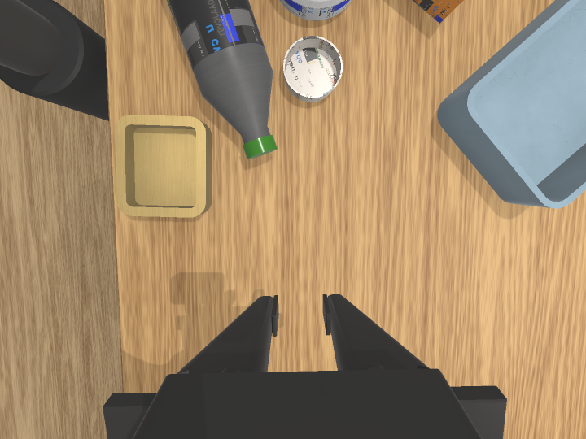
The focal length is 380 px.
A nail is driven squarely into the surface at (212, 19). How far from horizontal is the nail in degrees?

88

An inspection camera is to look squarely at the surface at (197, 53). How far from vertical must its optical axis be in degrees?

42

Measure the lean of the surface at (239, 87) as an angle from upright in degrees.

64

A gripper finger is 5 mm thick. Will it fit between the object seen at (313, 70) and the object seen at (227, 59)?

yes

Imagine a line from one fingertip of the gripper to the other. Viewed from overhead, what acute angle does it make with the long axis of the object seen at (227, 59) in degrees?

72

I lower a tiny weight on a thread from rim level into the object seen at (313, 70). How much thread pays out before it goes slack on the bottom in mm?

23

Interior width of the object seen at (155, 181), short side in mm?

65

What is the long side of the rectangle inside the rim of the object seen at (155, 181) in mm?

76

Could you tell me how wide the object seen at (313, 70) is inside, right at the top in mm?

52

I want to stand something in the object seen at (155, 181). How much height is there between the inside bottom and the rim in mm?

22

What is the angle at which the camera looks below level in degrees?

83

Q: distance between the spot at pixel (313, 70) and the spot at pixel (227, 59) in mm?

101

